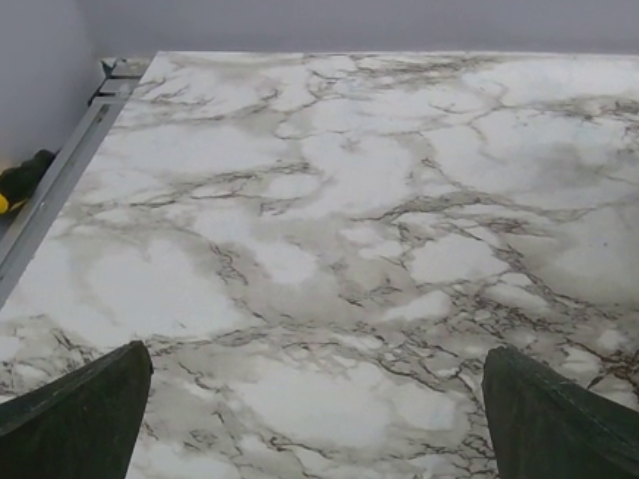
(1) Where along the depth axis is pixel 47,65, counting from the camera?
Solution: 49.5 cm
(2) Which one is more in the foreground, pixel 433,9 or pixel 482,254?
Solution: pixel 482,254
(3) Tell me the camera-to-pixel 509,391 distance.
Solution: 12.3 cm
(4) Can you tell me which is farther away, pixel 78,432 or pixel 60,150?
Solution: pixel 60,150
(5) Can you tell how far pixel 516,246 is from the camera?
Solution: 35.0 cm
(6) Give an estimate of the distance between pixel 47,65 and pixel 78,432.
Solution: 46.2 cm
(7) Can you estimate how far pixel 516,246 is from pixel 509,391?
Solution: 24.2 cm
